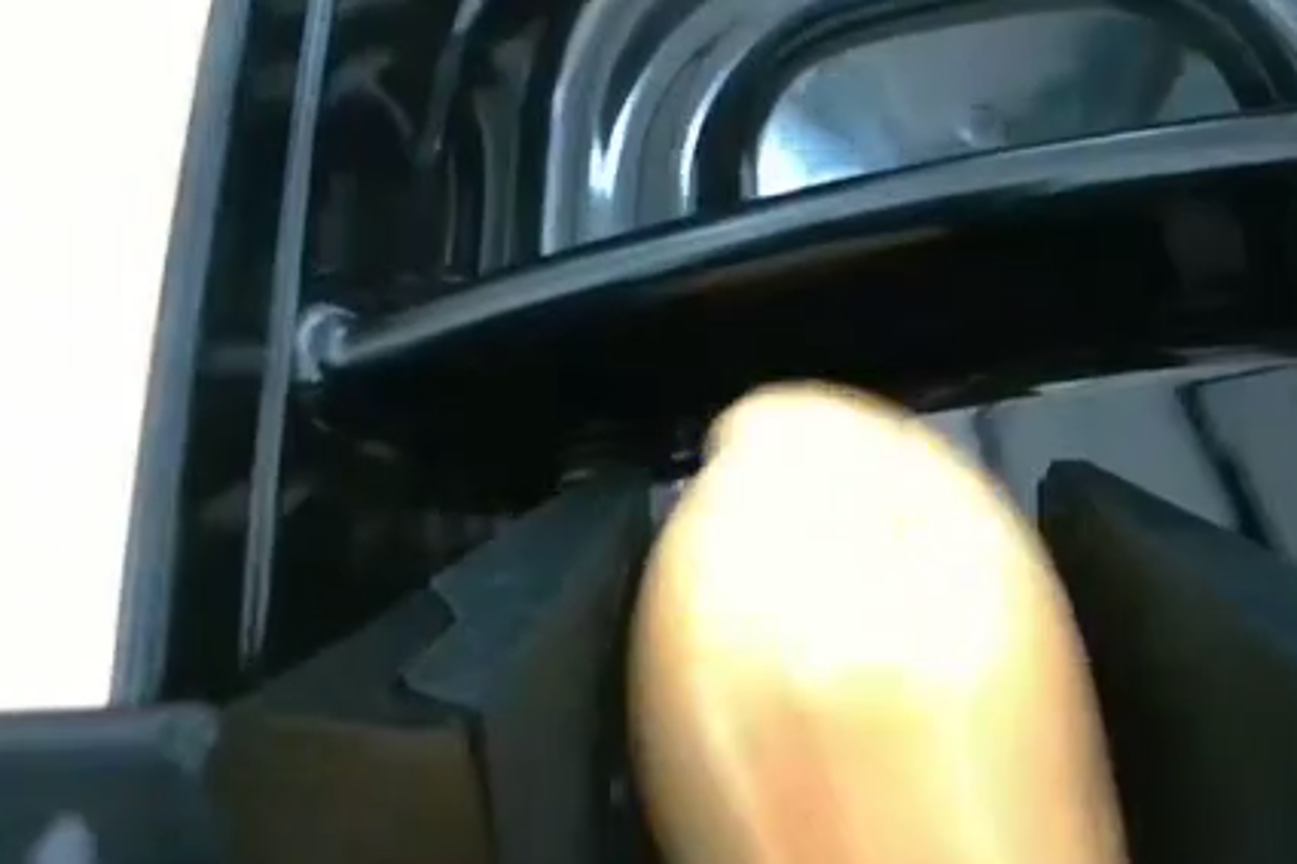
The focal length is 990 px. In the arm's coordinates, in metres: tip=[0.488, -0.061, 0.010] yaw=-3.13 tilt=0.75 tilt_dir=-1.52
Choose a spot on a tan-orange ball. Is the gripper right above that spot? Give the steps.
Tan-orange ball: pixel (849, 639)
Going straight down, the gripper lands at: (856, 513)
Offset right in the picture ≈ -0.002 m
Offset up in the picture ≈ -0.017 m
Picture right, in the arm's axes = (cos(yaw), sin(yaw)) = (cos(-3.13), sin(-3.13)) = (-1.000, -0.012)
Picture up, in the arm's axes = (-sin(yaw), cos(yaw)) = (0.012, -1.000)
Move = offset right · picture right + offset up · picture up = -0.002 · (-1.000, -0.012) + (-0.017) · (0.012, -1.000) = (0.002, 0.017) m
Target = tip + move = (0.488, -0.061) + (0.002, 0.017) = (0.490, -0.044) m
Distance to move = √(0.002² + 0.017²) = 0.017 m
Lined up (within 0.02 m)? 0.017 < 0.02, so yes
